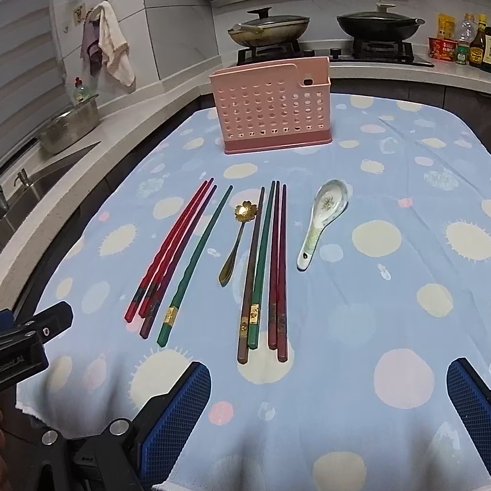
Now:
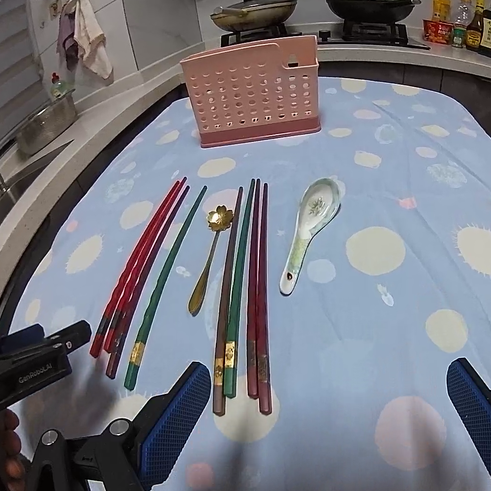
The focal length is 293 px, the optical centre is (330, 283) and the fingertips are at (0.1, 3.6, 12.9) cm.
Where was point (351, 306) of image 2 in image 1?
[356, 279]
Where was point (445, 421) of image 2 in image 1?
[434, 372]
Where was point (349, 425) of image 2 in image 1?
[353, 370]
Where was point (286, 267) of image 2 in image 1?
[302, 249]
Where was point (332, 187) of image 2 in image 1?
[342, 188]
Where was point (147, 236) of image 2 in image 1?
[180, 225]
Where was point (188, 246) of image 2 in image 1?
[217, 232]
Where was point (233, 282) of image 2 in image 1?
[257, 260]
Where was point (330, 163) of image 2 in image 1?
[340, 169]
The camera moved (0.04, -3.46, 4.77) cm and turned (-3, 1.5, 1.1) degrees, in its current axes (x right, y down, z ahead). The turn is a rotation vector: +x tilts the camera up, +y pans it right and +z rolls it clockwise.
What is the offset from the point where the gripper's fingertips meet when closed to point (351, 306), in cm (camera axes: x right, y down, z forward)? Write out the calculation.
Match in image 1: (356, 279)
Lens distortion: small
Without the rotation = (356, 279) rotated by (3, -1.5, -1.1) degrees = (348, 263)
Disparity in y = 263 - 306 = -43 px
Pixels from centre = 263 - 283 = -20 px
Depth = (focal length × move down - pixels from centre × move ahead) / disparity = (293 × (-3.46) - (-20) × 4.77) / (-43) = (-1013.78 - (-95.4)) / (-43) = -918.38 / (-43) = 21.4 cm
Right of the camera = (x - centre x) × depth / focal length = (351 - 330) × 21.4 / 293 = 1.5 cm
Down from the camera = (y - centre y) × depth / focal length = (306 - 283) × 21.4 / 293 = 1.7 cm
Offset = (right, down, depth) - fingertips = (1.5, 1.7, 21.4) - (0.1, 3.6, 12.9) = (1.4, -1.9, 8.5) cm
Between the fingers? no
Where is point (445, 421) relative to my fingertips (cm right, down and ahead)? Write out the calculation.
Match in image 1: (434, 372)
Lens distortion: too large to triangulate
Depth ≈ 16.2 cm
Right of the camera ≈ 7.4 cm
Down from the camera ≈ 8.9 cm
Offset = (right, down, depth) - fingertips = (7.4, 8.9, 16.2) - (0.1, 3.6, 12.9) = (7.3, 5.3, 3.3) cm
Between the fingers? no
